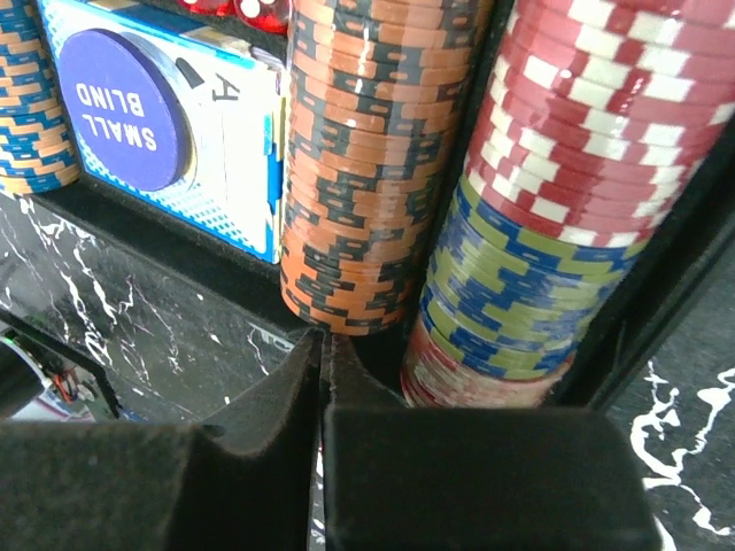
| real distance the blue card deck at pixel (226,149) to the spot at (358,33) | 7 cm. |
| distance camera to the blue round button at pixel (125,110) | 14 cm. |
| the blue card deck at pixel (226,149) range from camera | 14 cm. |
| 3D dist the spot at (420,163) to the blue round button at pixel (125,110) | 9 cm. |
